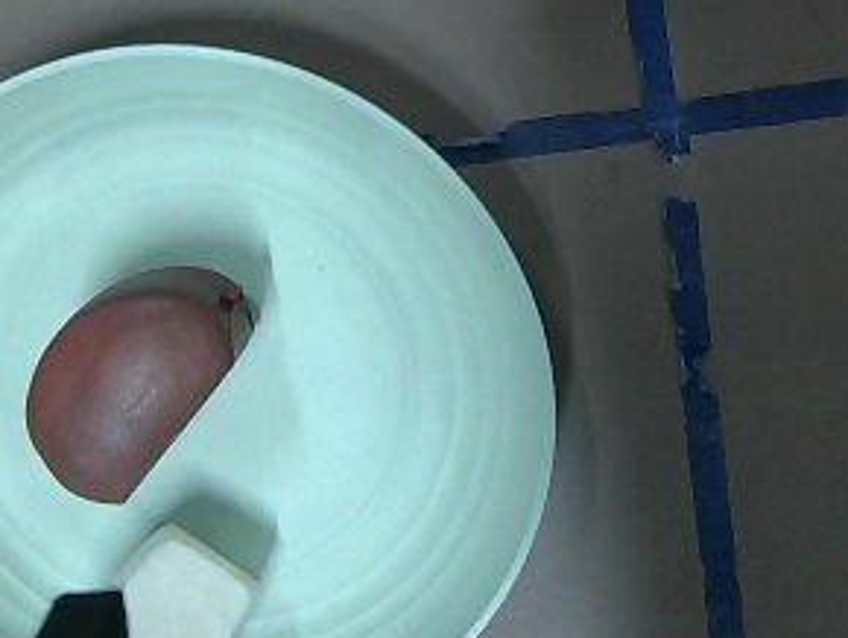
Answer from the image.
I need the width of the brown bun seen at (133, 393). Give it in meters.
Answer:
approximately 0.042 meters
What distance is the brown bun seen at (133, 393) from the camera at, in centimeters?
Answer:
approximately 35.4 centimeters
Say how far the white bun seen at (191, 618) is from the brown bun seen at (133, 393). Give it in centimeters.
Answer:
approximately 7.7 centimeters
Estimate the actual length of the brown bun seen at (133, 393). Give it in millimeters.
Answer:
approximately 68 millimeters
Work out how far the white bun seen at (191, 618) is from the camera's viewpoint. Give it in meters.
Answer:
approximately 0.386 meters
